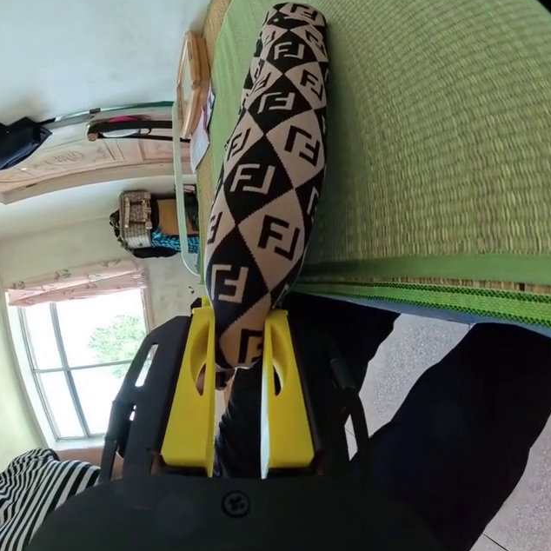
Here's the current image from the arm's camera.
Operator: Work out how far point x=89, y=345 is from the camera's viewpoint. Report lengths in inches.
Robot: It's roughly 117.3 inches from the lens.
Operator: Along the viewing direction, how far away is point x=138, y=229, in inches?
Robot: About 95.3 inches from the camera.
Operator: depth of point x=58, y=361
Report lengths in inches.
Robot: About 109.5 inches from the camera.
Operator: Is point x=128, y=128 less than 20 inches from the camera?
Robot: No.
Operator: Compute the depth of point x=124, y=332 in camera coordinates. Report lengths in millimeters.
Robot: Maybe 3192 millimeters.
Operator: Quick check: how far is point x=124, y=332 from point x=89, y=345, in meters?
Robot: I get 0.671 meters.
